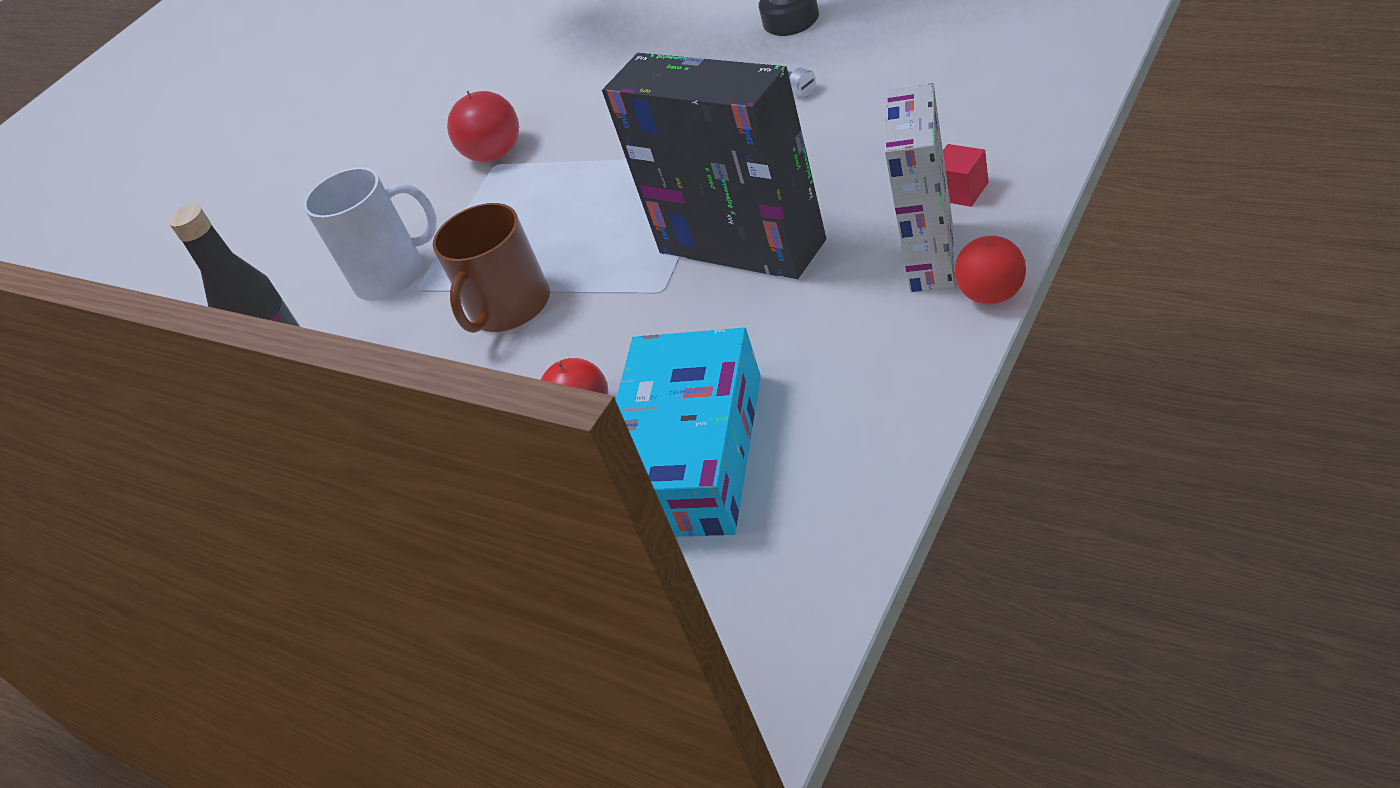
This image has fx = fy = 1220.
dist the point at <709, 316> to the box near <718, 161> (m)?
0.148 m

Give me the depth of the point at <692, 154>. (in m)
1.100 m

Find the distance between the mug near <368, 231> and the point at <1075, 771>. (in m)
1.194 m

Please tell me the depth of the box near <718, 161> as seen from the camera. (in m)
1.088 m

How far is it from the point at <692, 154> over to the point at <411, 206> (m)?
0.457 m

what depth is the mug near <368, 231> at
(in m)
1.248 m

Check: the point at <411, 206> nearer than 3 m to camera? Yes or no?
Yes

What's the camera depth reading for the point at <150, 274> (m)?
1.461 m

